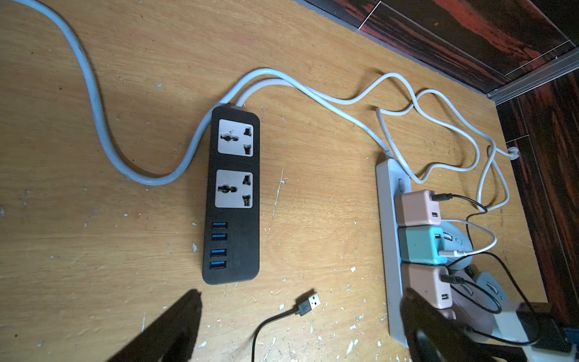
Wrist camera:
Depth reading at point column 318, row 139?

about 283 mm

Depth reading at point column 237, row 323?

about 196 mm

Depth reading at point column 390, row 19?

about 380 mm

